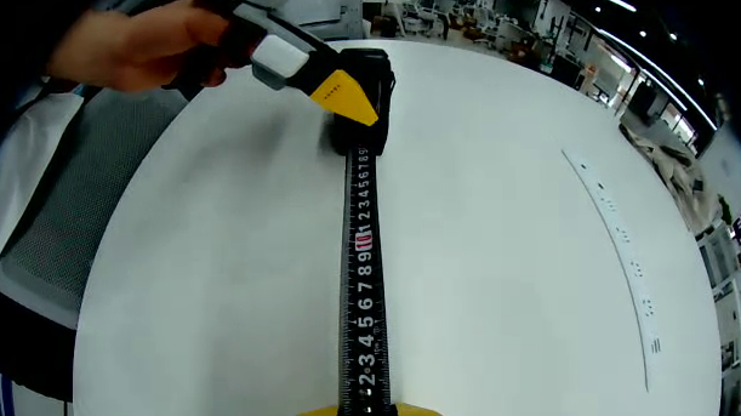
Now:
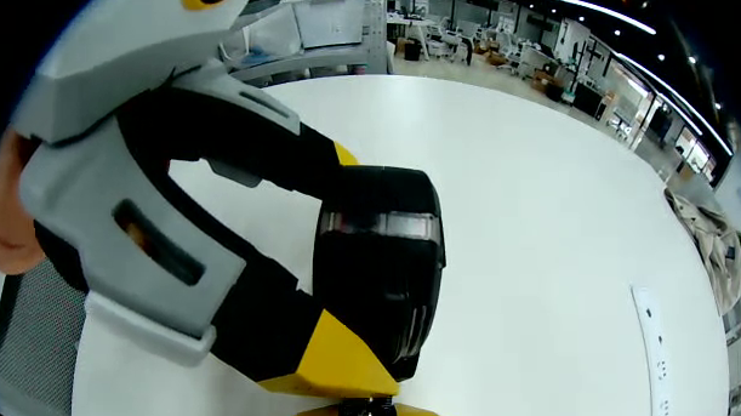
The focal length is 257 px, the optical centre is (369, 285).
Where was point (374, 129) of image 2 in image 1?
hidden
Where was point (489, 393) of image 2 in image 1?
[442, 166]
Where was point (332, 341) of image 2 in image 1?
[345, 75]
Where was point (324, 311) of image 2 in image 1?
[342, 69]
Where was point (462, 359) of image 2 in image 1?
[420, 150]
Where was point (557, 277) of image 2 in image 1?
[487, 128]
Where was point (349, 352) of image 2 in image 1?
[352, 82]
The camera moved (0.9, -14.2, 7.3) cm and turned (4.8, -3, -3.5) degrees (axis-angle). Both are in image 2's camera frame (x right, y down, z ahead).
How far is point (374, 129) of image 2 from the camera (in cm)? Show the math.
Match in image 1: hidden, so can't triangulate
Depth ≈ 25.3 cm
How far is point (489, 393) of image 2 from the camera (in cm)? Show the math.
Match in image 1: (442, 166)
Lens distortion: too large to triangulate
Depth ≈ 12.7 cm
